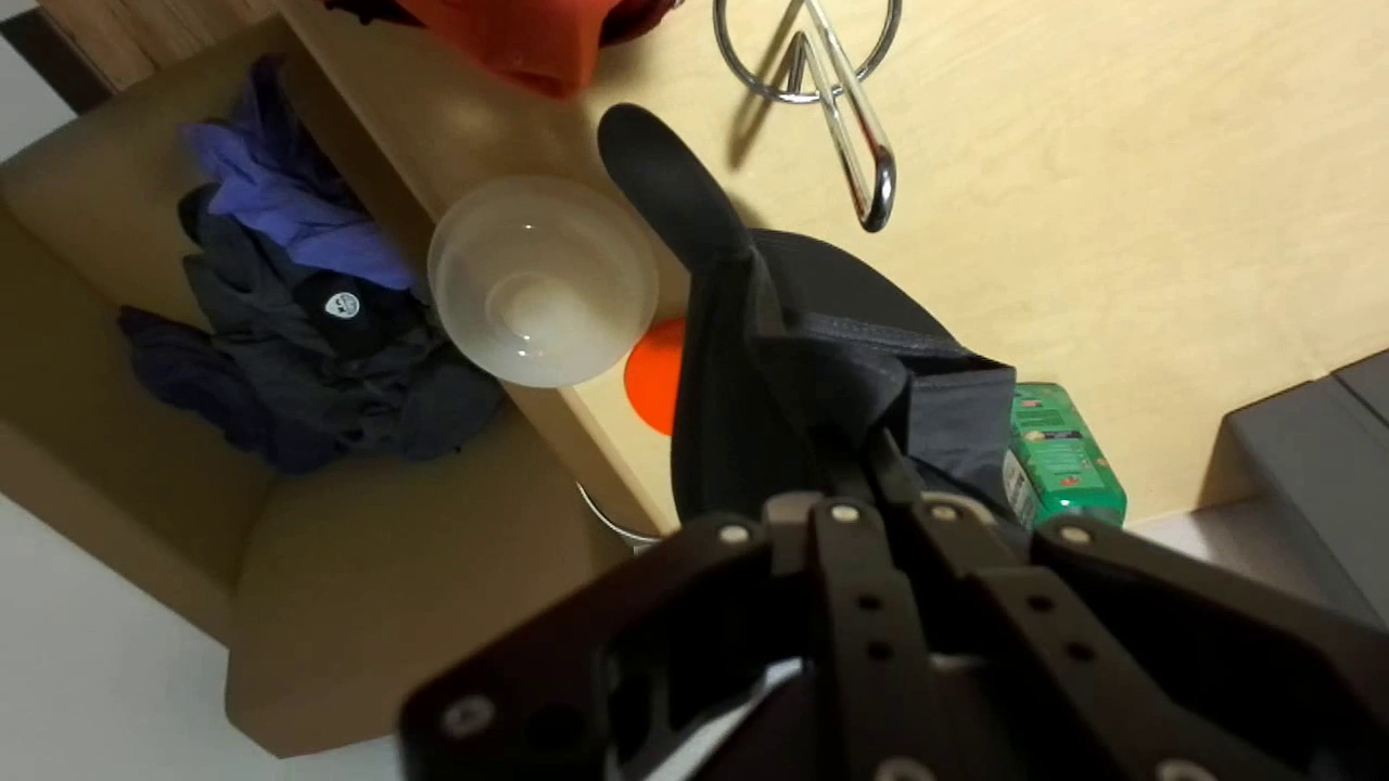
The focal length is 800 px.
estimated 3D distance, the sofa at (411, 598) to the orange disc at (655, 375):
508 millimeters
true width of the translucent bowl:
188 millimeters
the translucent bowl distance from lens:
667 millimeters
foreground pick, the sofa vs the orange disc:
the orange disc
